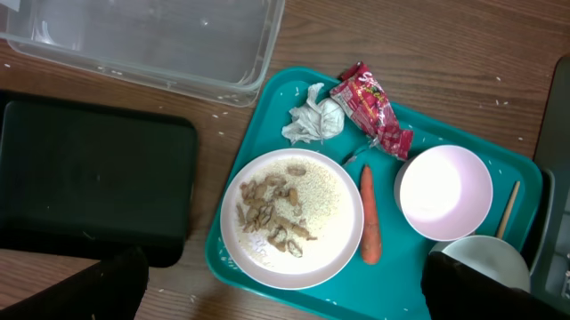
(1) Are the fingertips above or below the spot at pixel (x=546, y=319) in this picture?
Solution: Above
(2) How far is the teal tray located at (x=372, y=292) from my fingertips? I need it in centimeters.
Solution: Around 36.8 cm
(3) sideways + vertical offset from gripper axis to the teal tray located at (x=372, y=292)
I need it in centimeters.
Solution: Right 12.3 cm, then down 27.4 cm
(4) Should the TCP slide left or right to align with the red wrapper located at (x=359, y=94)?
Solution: Right
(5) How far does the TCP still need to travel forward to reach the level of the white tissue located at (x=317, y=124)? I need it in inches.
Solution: Around 10.8 in
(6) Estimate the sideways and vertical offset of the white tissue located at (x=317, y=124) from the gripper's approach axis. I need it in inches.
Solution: Right 1.5 in, then down 1.8 in
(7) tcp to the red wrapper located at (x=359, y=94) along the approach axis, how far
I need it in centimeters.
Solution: Around 29.1 cm
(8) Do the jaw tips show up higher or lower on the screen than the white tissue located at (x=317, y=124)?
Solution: Lower
